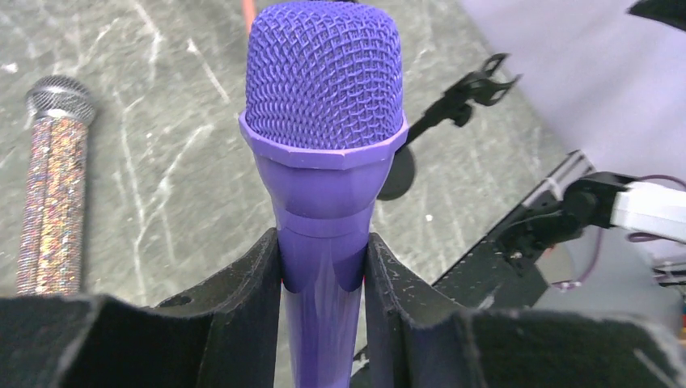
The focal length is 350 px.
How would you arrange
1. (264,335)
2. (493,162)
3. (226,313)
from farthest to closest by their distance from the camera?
(493,162) → (264,335) → (226,313)

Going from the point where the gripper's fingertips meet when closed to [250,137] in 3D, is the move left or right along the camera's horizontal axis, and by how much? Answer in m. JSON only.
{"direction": "left", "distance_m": 0.019}

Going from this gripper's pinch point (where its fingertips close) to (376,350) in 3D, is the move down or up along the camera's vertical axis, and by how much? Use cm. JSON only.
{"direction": "down", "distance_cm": 2.3}

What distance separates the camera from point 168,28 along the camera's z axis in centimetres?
42.9

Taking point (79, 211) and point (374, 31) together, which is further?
point (79, 211)

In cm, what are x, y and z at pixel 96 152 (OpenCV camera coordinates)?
(-24.5, -4.4, 34.5)

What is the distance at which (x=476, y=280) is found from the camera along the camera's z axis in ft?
1.625

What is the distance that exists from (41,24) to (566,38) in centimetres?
83.1

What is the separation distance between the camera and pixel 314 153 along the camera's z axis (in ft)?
0.288

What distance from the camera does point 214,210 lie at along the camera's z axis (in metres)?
0.375

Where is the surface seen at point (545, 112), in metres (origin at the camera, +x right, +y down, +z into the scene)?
(0.438, -0.180, 0.746)

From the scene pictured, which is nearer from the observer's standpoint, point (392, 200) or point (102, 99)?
point (102, 99)

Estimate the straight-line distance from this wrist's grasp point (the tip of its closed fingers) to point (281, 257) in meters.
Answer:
0.032

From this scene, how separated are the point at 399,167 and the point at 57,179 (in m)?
0.383

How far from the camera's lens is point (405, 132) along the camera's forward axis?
0.324 feet

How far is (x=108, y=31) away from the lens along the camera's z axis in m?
0.395

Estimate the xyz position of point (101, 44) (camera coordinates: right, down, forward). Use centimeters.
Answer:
(-26.9, -17.0, 38.6)

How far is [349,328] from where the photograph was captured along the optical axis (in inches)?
5.80

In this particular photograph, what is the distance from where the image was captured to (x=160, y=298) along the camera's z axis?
325 mm

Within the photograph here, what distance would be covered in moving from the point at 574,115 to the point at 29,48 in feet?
2.931

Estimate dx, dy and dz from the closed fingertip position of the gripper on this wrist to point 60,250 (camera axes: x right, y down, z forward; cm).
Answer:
(-22.2, 2.7, 13.0)

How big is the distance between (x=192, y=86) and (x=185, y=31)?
0.271ft

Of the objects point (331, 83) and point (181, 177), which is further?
point (181, 177)

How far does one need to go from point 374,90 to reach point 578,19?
0.781 meters

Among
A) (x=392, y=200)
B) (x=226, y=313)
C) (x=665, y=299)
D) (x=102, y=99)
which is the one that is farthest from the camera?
(x=665, y=299)

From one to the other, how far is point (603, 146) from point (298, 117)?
84.5 centimetres

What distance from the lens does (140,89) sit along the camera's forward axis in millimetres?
387
